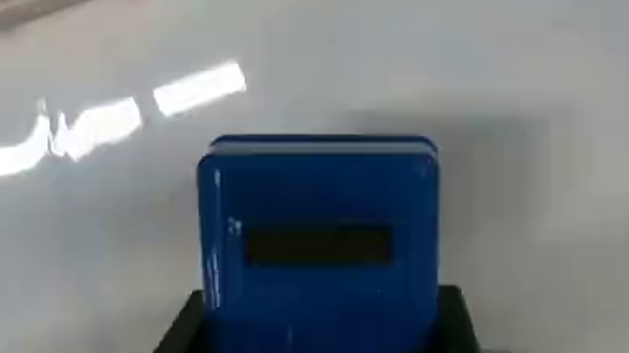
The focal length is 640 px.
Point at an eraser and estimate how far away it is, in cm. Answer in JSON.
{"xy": [321, 247], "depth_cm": 12.7}
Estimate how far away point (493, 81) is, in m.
0.18
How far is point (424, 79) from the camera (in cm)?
18.6
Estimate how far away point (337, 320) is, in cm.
12.9
